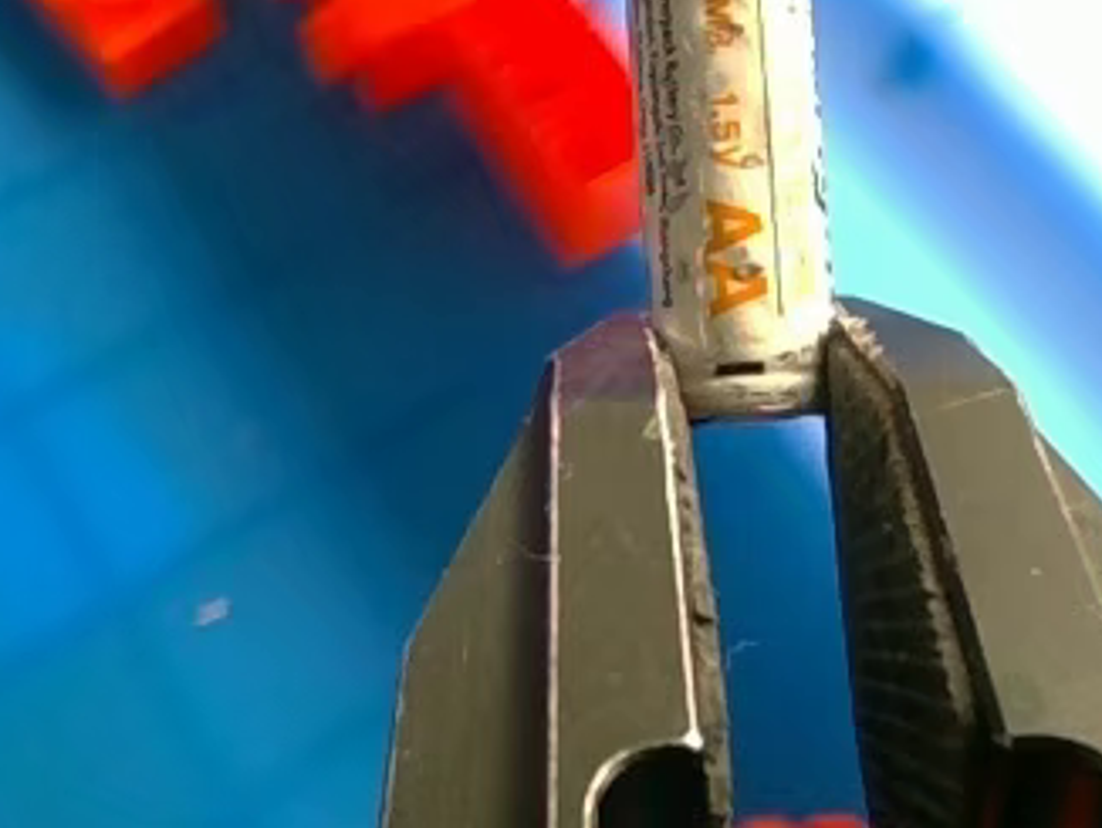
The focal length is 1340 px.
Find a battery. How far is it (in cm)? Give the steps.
Pixel: (728, 89)
Edge pixels: (637, 99), (812, 85)
Size in the image = √((812 - 637)² + (99 - 85)²) = 176 px
Physical size ≈ 1.3 cm
Distance from the camera = focal length × physical size / size in the image = 1340 × 1.3 / 176 = 9.9 cm
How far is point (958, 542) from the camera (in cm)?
6.6
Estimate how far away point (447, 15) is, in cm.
16.8
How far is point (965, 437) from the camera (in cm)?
7.4
